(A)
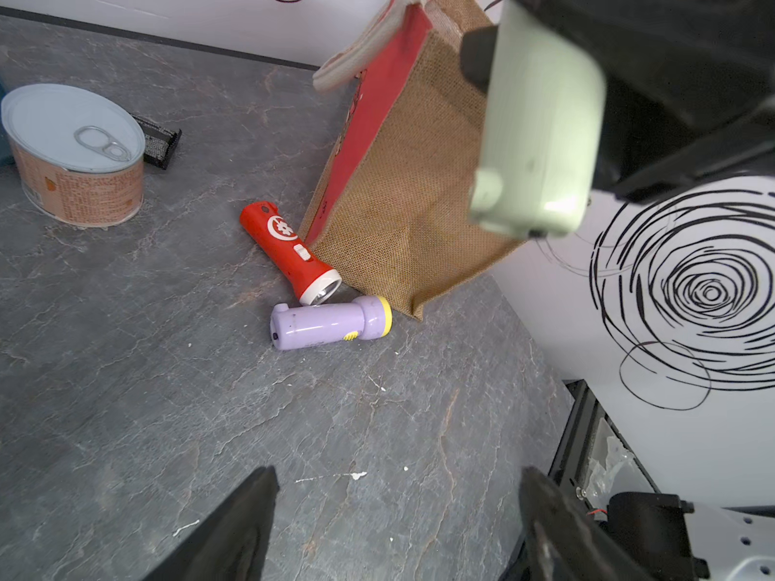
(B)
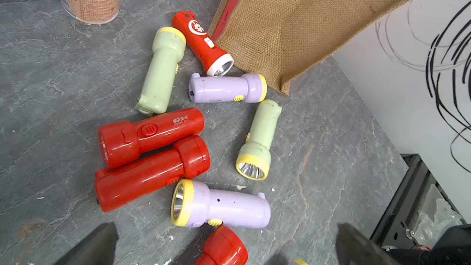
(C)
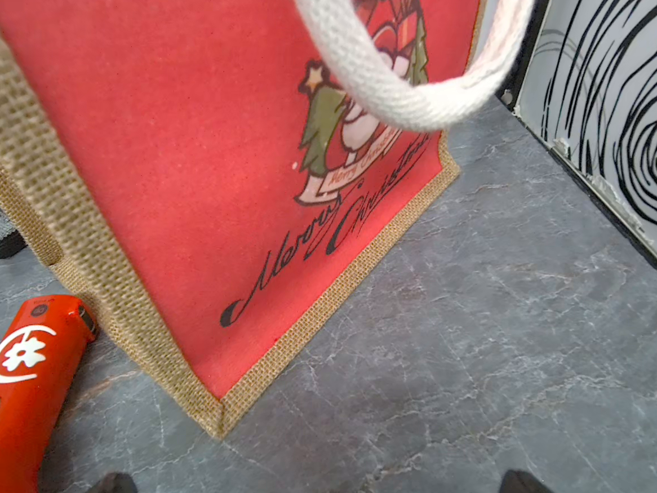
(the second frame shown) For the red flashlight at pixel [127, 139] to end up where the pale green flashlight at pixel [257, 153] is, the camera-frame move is 5.7 inches right, 1.1 inches down and 2.6 inches forward.
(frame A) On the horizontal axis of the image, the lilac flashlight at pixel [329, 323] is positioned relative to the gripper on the left.
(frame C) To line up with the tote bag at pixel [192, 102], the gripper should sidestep left.
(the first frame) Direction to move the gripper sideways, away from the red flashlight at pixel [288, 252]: right.
